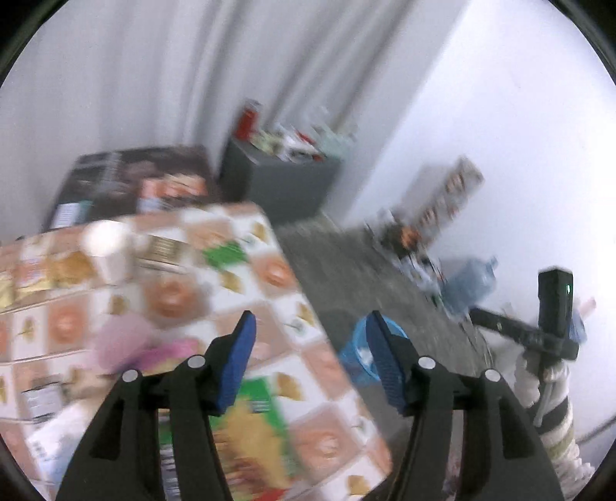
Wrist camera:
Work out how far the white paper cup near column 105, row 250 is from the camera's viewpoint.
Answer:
22.8 centimeters
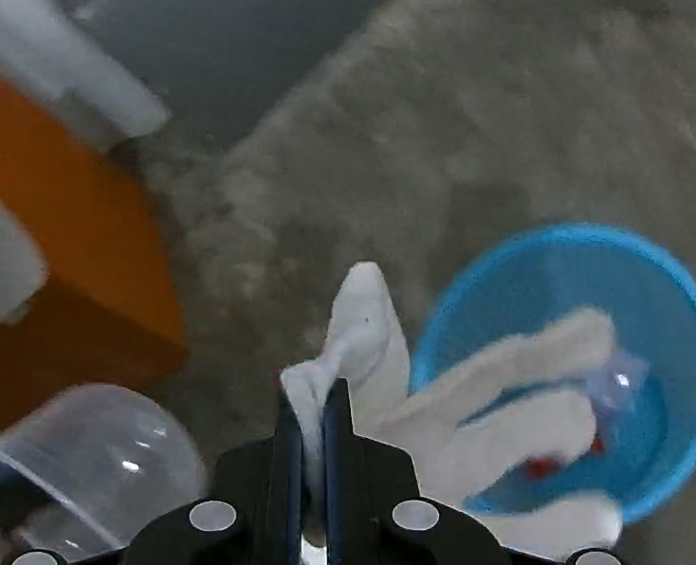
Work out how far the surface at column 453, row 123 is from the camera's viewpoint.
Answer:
85.1 centimeters
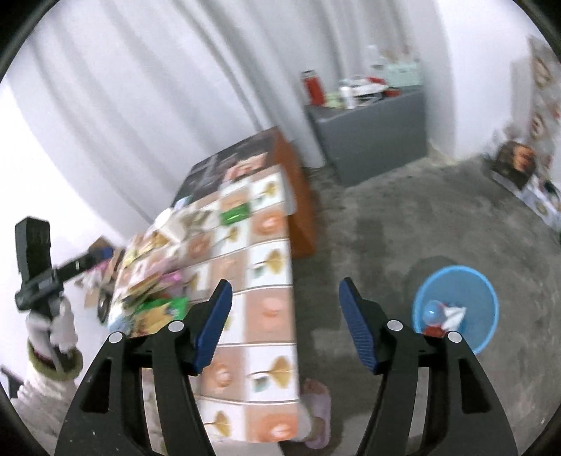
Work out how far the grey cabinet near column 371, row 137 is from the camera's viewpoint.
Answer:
86.8 centimeters
